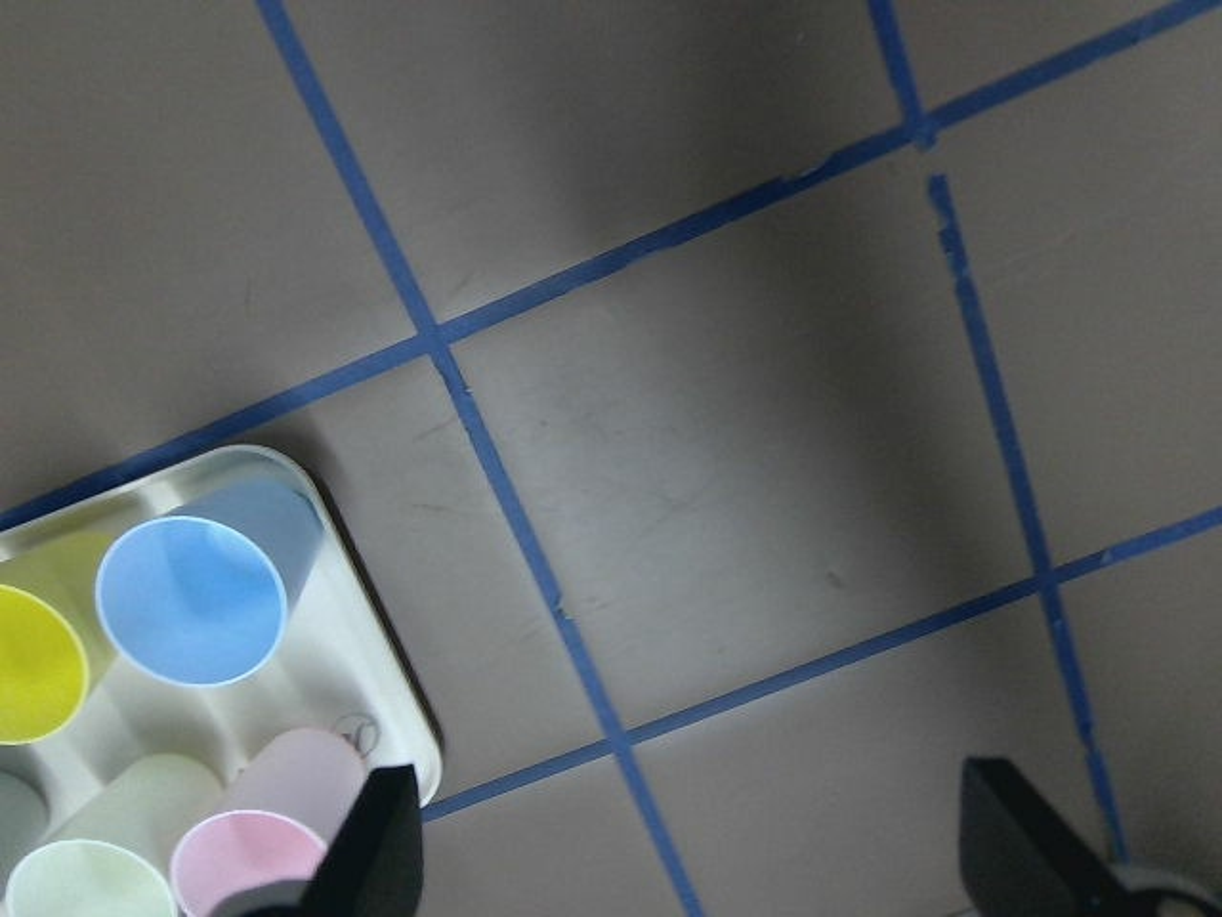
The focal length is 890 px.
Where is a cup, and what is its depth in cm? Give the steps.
Location: (201, 583)
Endpoints: (182, 507), (254, 672)
Size in the image = √((254 − 182)² + (672 − 507)²) = 180 px
Physical size ≈ 7.4 cm
Depth = focal length × physical size / size in the image = 890 × 7.4 / 180 = 36.6 cm
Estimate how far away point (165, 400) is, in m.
0.424
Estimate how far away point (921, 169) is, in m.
0.402
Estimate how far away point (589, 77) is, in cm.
38.7
